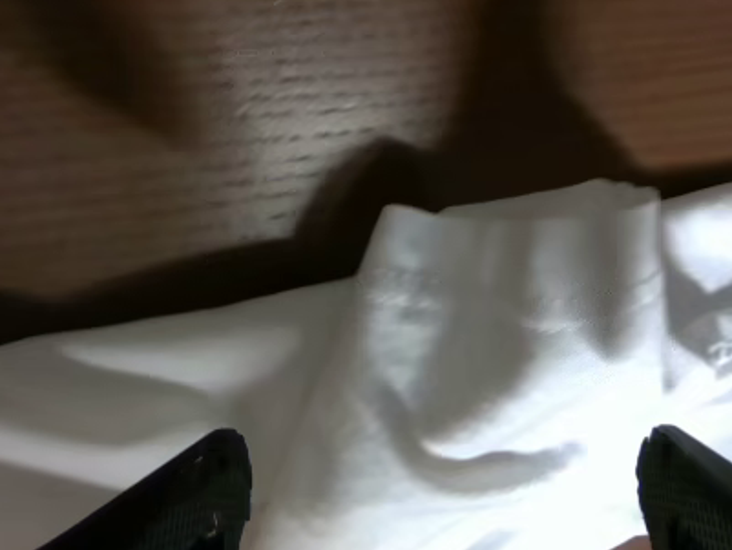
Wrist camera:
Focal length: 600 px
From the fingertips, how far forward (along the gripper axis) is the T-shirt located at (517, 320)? ~4.0 cm.
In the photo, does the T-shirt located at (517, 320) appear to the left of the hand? No.
